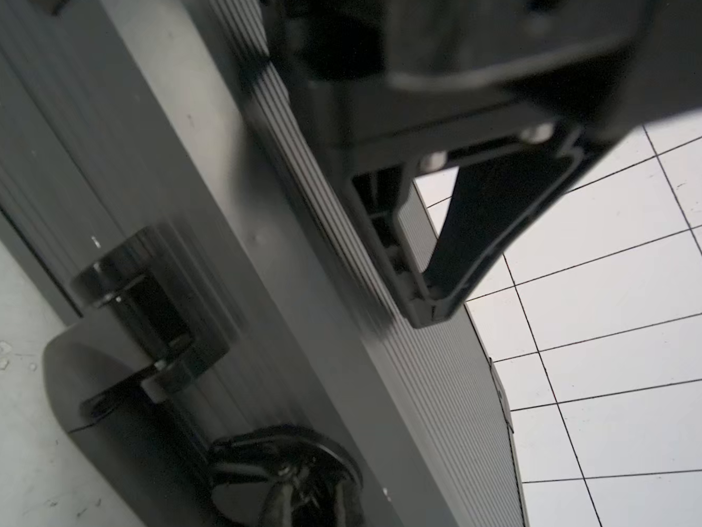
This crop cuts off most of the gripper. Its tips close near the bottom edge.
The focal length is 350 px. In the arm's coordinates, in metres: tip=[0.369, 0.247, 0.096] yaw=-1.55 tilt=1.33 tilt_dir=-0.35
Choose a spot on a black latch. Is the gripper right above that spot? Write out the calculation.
Black latch: at (284, 450)
Spot straight below the gripper: (313, 501)
Gap right in the picture: about -0.011 m
Gap up in the picture: about 0.010 m
Picture right, in the arm's axes = (cos(yaw), sin(yaw)) = (cos(-1.55), sin(-1.55)) = (0.021, -1.000)
Picture up, in the arm's axes = (-sin(yaw), cos(yaw)) = (1.000, 0.021)
Move = gap right * picture right + gap up * picture up = -0.011 * (0.021, -1.000) + 0.010 * (1.000, 0.021) = (0.010, 0.011) m
New position = tip + move = (0.369, 0.247) + (0.010, 0.011) = (0.379, 0.258) m
Distance to move = sqrt(0.010^2 + 0.011^2) = 0.015 m
Lined up (within 0.02 m)? 0.015 < 0.02, so yes
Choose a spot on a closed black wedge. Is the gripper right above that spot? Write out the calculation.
Closed black wedge: at (436, 312)
Spot straight below the gripper: (313, 501)
Gap right in the picture: about 0.012 m
Gap up in the picture: about 0.051 m
Picture right, in the arm's axes = (cos(yaw), sin(yaw)) = (cos(-1.55), sin(-1.55)) = (0.021, -1.000)
Picture up, in the arm's axes = (-sin(yaw), cos(yaw)) = (1.000, 0.021)
Move = gap right * picture right + gap up * picture up = 0.012 * (0.021, -1.000) + 0.051 * (1.000, 0.021) = (0.051, -0.011) m
New position = tip + move = (0.369, 0.247) + (0.051, -0.011) = (0.420, 0.236) m
Distance to move = sqrt(0.051^2 + (-0.011)^2) = 0.052 m
Lined up (within 0.02 m)? 0.052 >= 0.02, so no
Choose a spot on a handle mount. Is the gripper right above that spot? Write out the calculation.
Handle mount: at (148, 310)
Spot straight below the gripper: (313, 501)
Gap right in the picture: about -0.056 m
Gap up in the picture: about 0.028 m
Picture right, in the arm's axes = (cos(yaw), sin(yaw)) = (cos(-1.55), sin(-1.55)) = (0.021, -1.000)
Picture up, in the arm's axes = (-sin(yaw), cos(yaw)) = (1.000, 0.021)
Move = gap right * picture right + gap up * picture up = -0.056 * (0.021, -1.000) + 0.028 * (1.000, 0.021) = (0.027, 0.057) m
New position = tip + move = (0.369, 0.247) + (0.027, 0.057) = (0.396, 0.304) m
Distance to move = sqrt(0.027^2 + 0.057^2) = 0.063 m
Lined up (within 0.02 m)? 0.063 >= 0.02, so no
